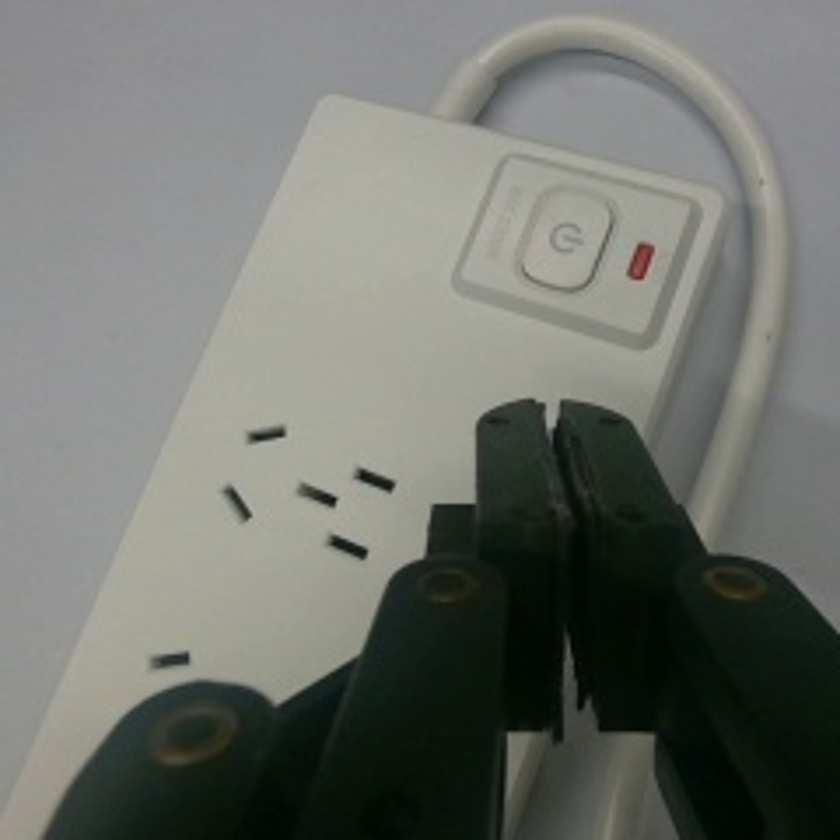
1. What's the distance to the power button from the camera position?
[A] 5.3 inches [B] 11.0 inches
[A] 5.3 inches
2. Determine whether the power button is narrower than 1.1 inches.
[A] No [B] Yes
[B] Yes
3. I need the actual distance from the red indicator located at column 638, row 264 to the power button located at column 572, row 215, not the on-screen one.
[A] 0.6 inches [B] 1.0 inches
[A] 0.6 inches
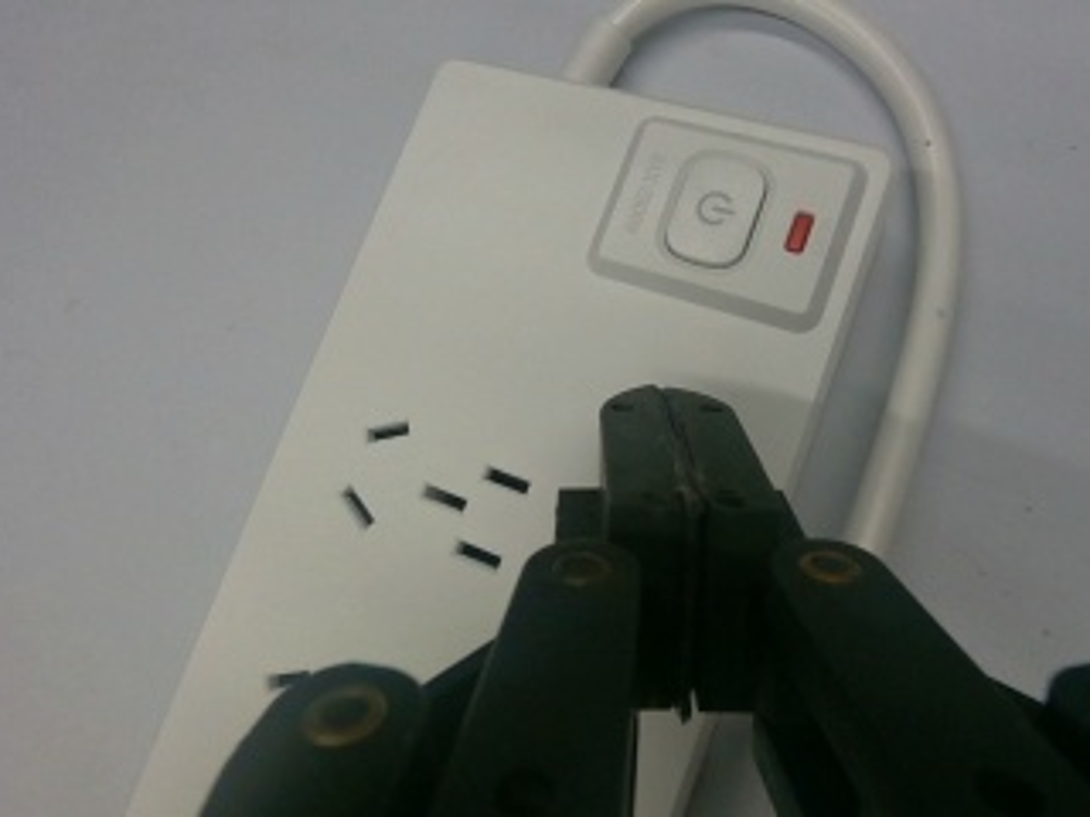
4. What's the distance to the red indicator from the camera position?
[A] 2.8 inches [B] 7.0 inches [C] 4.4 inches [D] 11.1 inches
[C] 4.4 inches
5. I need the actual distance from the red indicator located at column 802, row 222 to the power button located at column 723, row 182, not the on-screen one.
0.5 inches.
